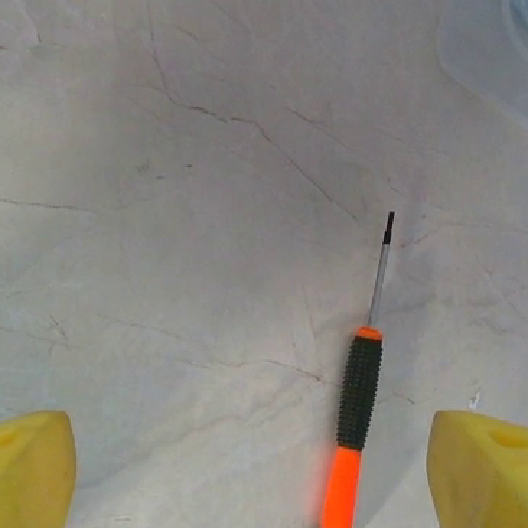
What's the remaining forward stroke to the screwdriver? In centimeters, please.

11.1

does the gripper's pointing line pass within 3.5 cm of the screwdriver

No.

